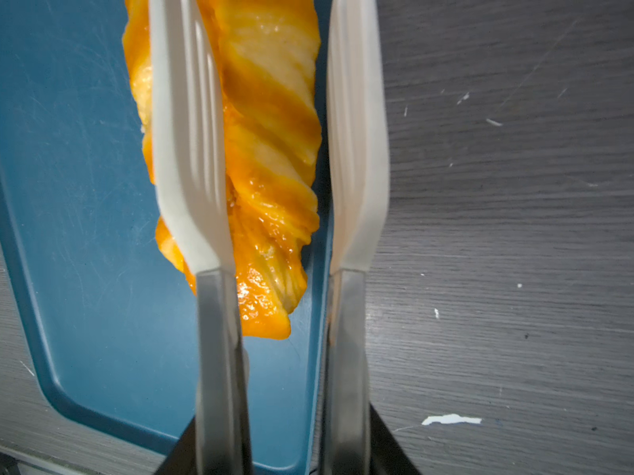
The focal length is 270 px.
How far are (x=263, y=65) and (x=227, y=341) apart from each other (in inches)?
3.80

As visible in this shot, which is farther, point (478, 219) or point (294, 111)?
point (478, 219)

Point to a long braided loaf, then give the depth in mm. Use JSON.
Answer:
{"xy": [270, 164], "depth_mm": 110}

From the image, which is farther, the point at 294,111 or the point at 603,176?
the point at 603,176

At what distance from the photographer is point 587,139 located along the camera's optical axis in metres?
0.13

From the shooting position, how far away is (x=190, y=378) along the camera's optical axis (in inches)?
7.87

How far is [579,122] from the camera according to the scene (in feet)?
0.44

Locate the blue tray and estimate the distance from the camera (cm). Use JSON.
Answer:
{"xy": [67, 206], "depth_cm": 17.8}

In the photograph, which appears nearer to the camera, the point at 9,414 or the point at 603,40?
the point at 603,40

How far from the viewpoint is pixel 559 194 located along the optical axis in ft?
0.46

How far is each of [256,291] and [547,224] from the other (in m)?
0.15

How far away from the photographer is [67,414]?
23.2cm

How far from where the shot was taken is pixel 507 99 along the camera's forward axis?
0.440ft

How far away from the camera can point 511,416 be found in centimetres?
17.3

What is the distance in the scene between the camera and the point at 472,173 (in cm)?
14.4

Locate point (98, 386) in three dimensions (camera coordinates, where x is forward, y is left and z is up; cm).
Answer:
(22.4, 20.3, -13.0)

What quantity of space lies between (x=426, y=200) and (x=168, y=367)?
0.715 feet

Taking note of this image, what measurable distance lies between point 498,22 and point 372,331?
0.518ft

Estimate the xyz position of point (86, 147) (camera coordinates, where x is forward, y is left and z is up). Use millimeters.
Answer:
(163, 155, 57)
